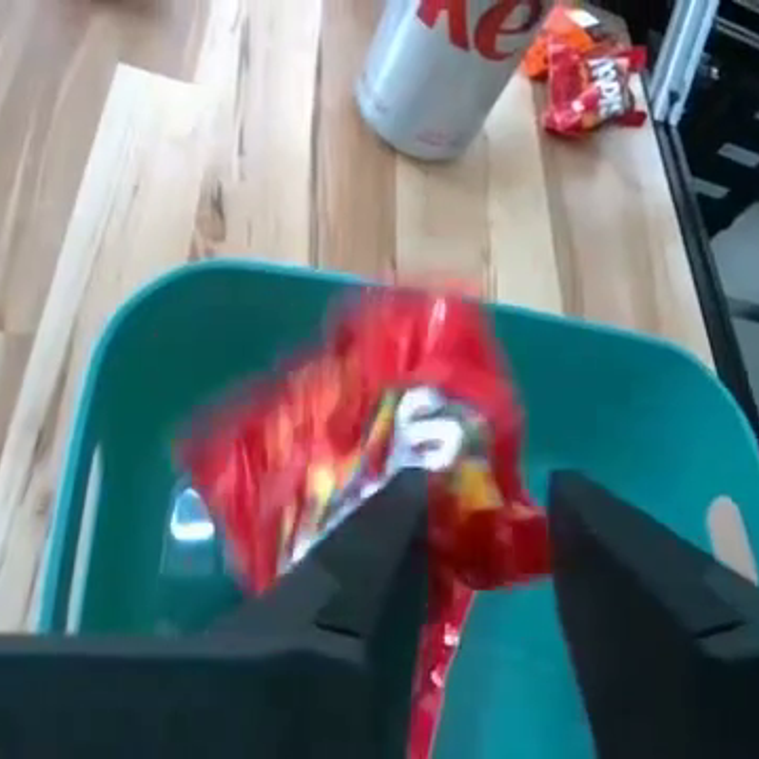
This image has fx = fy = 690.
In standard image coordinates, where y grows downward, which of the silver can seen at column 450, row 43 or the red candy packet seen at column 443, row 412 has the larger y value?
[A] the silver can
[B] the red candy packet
B
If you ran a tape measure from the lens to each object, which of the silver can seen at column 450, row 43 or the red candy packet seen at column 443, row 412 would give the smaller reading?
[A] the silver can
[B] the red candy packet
B
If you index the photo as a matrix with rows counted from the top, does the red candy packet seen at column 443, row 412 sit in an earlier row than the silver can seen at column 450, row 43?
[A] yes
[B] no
B
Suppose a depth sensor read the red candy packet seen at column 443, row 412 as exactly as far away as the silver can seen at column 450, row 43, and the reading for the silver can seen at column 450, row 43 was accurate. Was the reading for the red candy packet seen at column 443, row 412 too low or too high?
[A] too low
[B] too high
B
